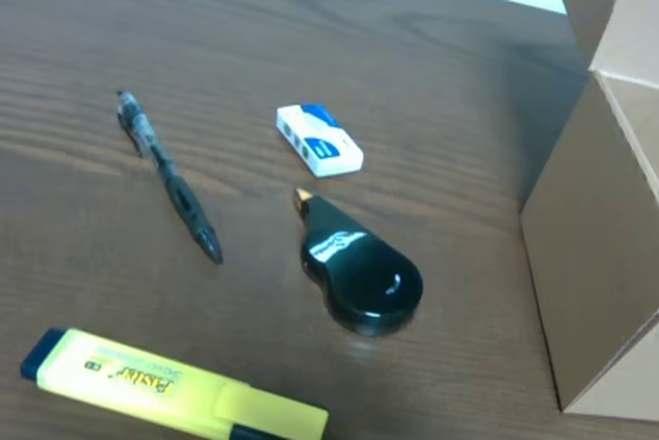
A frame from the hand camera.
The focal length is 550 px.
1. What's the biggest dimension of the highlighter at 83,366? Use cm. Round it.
12
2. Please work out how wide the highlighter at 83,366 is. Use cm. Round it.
2
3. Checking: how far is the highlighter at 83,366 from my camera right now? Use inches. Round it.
8
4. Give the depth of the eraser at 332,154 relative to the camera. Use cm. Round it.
31
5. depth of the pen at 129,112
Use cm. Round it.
31
